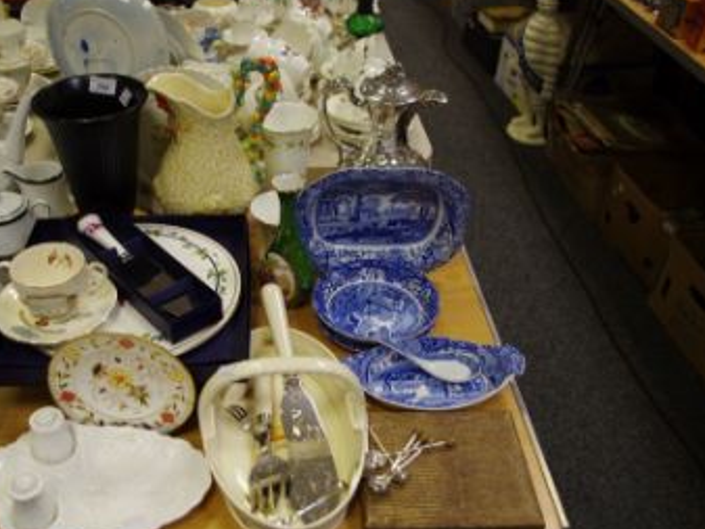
**Please compute the straight-line distance between the white leaf-shaped dish at [101, 484] and the blue and white plate at [423, 385].
Options: 15.9 inches | 9.5 inches**
15.9 inches

**What is the longest measurement of the blue and white plate at [423, 385]?
Options: 2.3 inches | 7.9 inches | 4.2 inches**
7.9 inches

